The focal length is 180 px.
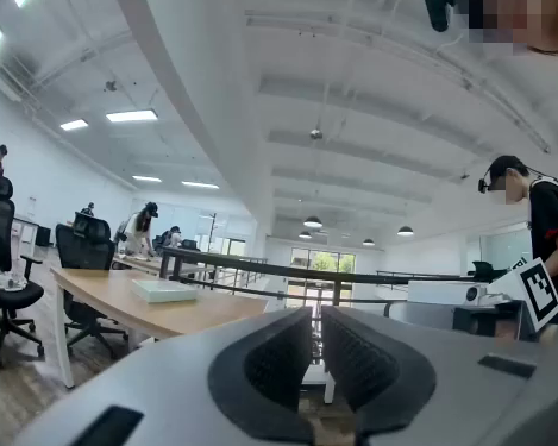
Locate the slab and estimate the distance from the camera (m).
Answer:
[163, 291], 0.896 m

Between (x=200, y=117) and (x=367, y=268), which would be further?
(x=367, y=268)

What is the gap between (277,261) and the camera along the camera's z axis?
6933 millimetres

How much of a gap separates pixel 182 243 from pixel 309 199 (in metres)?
4.298

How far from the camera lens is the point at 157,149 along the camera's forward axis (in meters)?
5.263

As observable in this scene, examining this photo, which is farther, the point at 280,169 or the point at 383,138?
the point at 280,169

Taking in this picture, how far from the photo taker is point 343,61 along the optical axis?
1871mm

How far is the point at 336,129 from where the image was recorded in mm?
3355

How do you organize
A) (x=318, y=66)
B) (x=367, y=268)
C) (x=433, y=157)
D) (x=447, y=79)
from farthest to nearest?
(x=367, y=268)
(x=433, y=157)
(x=318, y=66)
(x=447, y=79)

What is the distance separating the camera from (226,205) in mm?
6421

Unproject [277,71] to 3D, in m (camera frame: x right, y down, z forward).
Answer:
(-0.117, -2.343, 2.325)

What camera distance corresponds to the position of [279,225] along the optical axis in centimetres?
714.2

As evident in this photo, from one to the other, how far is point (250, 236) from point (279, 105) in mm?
4240

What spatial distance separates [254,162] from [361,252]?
5.341 m

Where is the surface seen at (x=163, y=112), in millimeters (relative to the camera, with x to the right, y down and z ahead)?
(-2807, -2513, 3603)

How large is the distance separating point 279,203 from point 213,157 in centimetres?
465.2

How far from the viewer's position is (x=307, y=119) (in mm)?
3301

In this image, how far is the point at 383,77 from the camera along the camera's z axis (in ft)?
6.197
